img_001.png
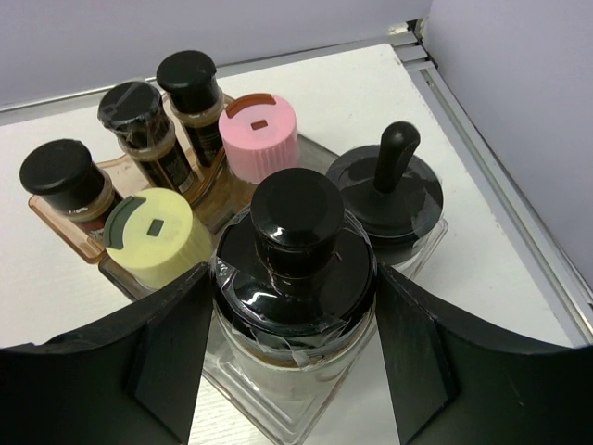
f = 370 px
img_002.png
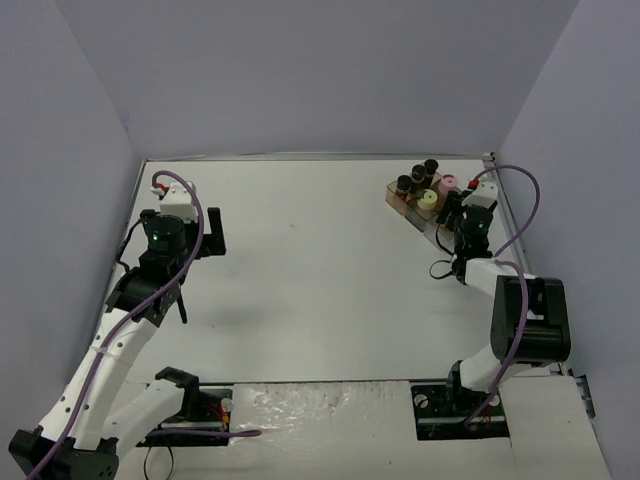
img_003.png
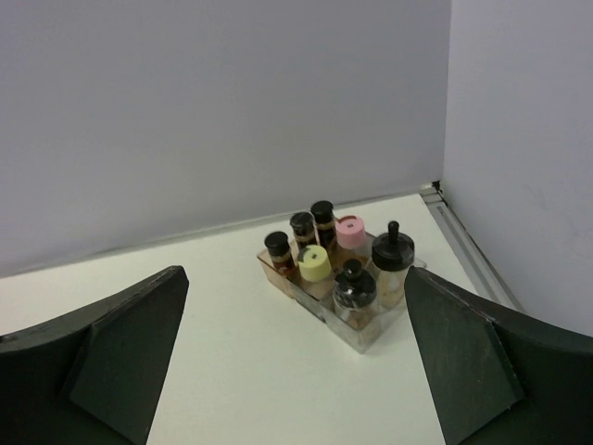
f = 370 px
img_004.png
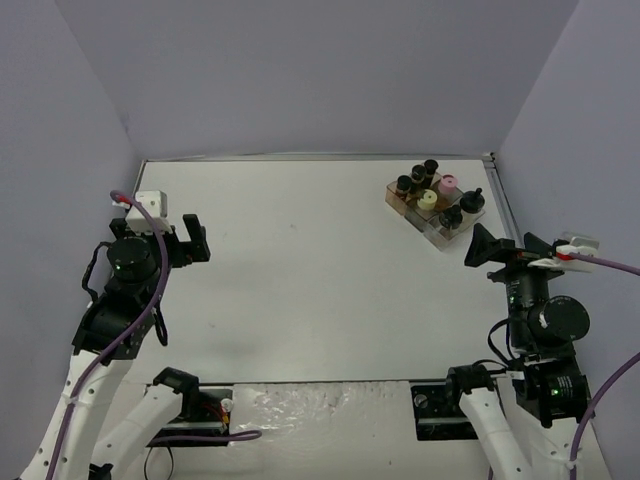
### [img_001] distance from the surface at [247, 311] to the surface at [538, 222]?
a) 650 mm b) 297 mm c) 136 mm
b

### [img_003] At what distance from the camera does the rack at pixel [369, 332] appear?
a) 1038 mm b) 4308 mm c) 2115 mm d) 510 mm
d

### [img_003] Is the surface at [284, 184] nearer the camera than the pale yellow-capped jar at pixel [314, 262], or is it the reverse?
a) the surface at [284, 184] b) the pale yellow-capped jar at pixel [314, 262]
b

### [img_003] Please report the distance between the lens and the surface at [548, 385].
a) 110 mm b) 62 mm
b

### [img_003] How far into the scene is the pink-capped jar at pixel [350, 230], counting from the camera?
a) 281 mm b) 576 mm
b

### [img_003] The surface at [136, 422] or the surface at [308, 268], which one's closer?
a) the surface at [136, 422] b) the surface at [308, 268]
a

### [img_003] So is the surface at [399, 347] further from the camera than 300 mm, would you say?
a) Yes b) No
a

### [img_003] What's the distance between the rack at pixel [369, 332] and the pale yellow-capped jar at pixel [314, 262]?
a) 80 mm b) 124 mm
b

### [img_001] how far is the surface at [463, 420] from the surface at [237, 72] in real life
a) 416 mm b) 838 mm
a

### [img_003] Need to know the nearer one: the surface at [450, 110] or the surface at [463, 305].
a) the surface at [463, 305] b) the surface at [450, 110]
a

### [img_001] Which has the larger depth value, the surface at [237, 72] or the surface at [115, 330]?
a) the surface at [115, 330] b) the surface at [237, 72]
b

